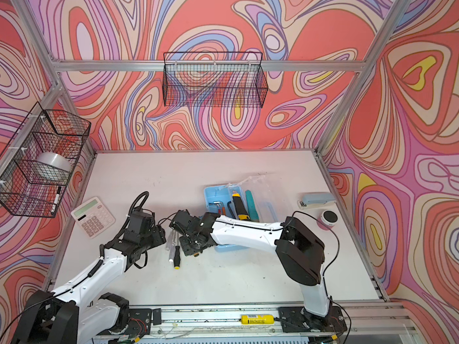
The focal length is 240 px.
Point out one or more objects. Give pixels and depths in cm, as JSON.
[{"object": "grey stapler", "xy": [310, 200], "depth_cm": 98.4}, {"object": "aluminium base rail", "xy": [388, 319], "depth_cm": 76.9}, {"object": "white pink calculator", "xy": [94, 217], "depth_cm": 96.5}, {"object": "silver duct tape roll", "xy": [54, 167], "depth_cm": 71.1}]
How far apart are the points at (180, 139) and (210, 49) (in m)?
0.455
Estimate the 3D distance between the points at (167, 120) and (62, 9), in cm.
55.5
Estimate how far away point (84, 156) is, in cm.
121.9
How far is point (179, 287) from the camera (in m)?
0.827
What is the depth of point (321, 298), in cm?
58.0
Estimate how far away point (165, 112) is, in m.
1.110
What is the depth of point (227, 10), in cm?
81.6
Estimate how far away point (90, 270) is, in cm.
51.2
